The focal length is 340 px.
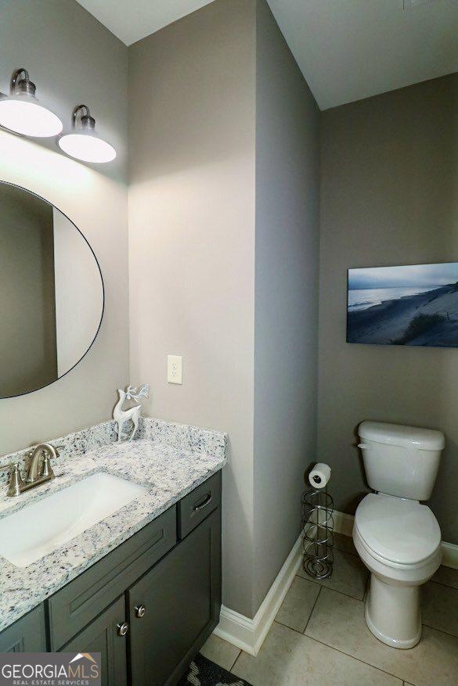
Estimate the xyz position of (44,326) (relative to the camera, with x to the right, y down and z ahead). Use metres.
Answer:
(-0.73, -0.06, 1.35)

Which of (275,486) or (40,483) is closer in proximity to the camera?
(40,483)

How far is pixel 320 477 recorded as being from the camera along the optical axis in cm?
199

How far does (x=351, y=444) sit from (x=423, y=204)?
1.51 metres

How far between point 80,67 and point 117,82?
0.22 metres

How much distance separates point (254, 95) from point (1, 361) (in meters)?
1.39

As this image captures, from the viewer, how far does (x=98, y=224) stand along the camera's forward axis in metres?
1.55

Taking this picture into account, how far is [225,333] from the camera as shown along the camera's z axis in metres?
1.45

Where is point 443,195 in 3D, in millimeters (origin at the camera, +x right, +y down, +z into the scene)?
(1197, -825, 1912)

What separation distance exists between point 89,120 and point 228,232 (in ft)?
2.16

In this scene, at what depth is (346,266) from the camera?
2.19 meters

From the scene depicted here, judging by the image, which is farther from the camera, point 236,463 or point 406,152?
point 406,152

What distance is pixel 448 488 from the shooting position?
1968 mm

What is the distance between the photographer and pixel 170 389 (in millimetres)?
1623

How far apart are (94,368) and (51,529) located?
66cm

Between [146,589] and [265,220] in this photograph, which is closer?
[146,589]

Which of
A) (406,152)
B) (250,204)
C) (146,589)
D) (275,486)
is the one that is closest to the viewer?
(146,589)

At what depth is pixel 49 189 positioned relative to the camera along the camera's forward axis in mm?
1352

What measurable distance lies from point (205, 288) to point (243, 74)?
862 mm

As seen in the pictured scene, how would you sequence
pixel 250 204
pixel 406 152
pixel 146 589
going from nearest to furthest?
pixel 146 589 < pixel 250 204 < pixel 406 152

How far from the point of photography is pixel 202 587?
138 centimetres

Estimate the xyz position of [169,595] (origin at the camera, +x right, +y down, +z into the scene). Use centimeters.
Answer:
(-21, 88, 119)

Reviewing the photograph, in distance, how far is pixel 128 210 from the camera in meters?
1.70
